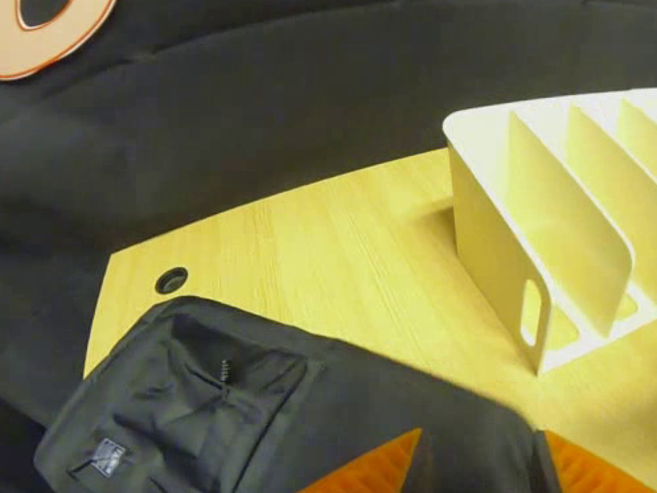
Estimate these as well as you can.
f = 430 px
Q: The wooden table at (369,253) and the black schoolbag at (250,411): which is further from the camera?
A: the wooden table
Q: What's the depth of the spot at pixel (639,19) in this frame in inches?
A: 20.0 inches
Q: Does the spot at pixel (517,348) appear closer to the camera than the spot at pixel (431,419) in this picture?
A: nope
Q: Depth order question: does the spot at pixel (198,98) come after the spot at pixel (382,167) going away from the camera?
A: nope
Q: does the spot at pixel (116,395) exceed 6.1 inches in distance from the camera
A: yep
